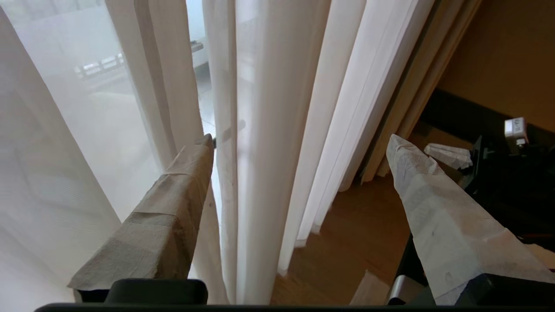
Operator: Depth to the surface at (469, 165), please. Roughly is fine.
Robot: 0.46 metres
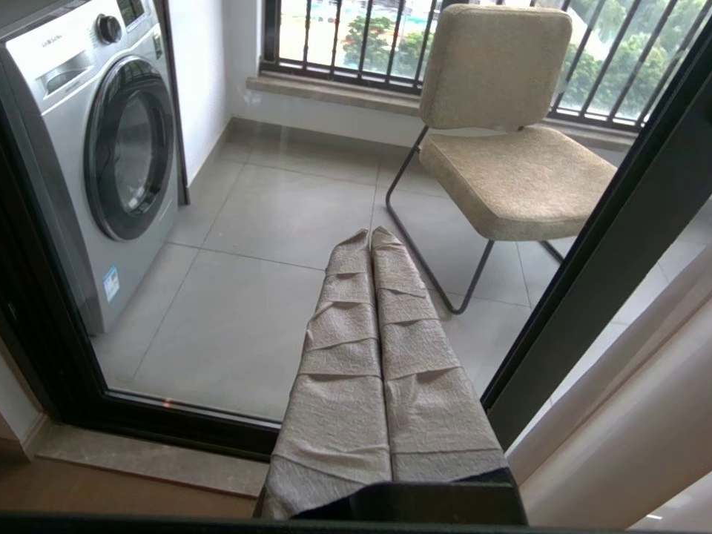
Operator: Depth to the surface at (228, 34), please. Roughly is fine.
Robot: 1.23 metres
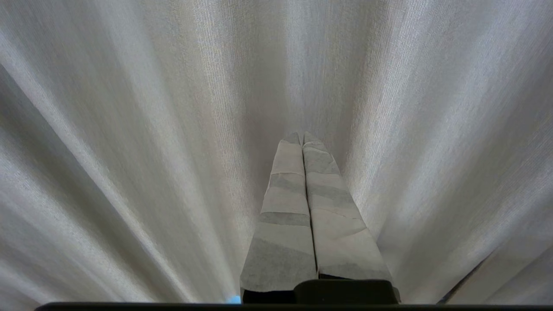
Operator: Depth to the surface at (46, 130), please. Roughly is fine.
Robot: 0.43 metres
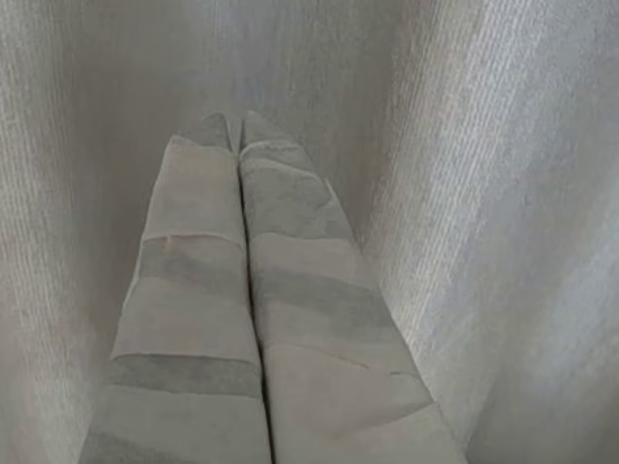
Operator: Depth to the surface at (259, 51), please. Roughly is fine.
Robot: 0.39 metres
